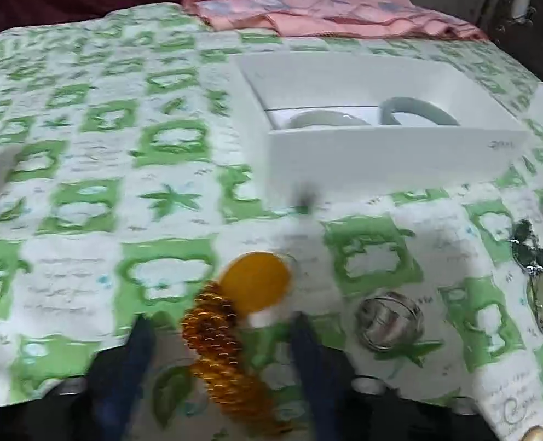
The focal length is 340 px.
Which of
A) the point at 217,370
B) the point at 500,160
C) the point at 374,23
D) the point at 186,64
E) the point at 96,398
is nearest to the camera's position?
the point at 96,398

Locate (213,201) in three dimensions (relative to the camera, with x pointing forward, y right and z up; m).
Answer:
(0.166, -0.029, 0.010)

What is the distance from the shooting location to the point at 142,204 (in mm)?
161

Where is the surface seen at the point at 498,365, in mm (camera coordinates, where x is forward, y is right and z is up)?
(116, 105, -62)

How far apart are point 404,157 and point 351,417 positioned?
0.131 metres

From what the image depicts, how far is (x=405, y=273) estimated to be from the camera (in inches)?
5.80

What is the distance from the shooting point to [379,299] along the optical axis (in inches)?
5.40

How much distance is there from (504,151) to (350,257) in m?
0.141

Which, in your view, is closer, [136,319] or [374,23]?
[136,319]

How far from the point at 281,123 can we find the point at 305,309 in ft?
0.433

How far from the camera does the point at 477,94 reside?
0.692 ft

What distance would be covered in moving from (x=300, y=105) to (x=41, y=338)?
0.212 meters

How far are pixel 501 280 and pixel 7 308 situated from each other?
24.3cm

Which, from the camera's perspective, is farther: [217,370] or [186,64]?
[186,64]

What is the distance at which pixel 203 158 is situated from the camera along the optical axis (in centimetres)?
18.8

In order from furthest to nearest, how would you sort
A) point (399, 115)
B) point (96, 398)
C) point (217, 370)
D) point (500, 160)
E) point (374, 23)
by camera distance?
point (374, 23) → point (399, 115) → point (500, 160) → point (217, 370) → point (96, 398)

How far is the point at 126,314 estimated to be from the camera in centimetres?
12.1

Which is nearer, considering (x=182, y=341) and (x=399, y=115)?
(x=182, y=341)

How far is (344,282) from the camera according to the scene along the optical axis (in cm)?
14.2

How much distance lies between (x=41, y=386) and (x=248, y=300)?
0.090 metres

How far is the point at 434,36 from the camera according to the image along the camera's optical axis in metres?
0.436

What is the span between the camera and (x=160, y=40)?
0.331 metres

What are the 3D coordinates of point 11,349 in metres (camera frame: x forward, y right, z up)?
(0.101, -0.106, -0.053)
